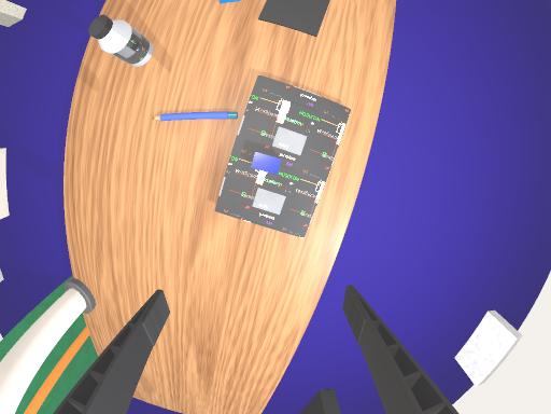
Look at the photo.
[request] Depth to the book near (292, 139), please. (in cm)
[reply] 29.2 cm
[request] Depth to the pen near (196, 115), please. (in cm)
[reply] 28.5 cm
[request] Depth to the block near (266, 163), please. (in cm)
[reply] 27.9 cm
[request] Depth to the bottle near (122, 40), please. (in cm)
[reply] 18.4 cm
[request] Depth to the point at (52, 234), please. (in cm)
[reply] 99.9 cm
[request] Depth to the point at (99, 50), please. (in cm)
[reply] 24.6 cm
